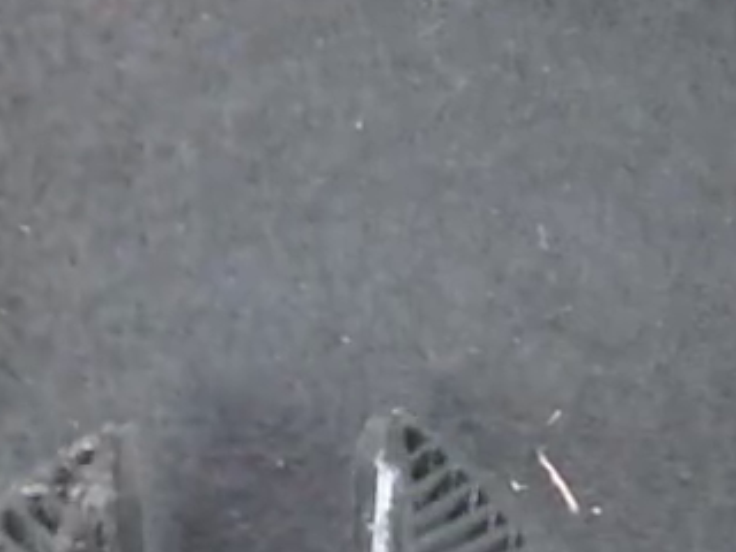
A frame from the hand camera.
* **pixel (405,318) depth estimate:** 13.8 centimeters.
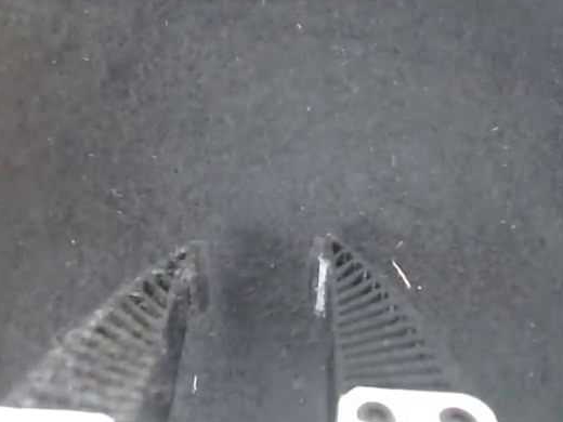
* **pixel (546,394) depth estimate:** 14.3 centimeters.
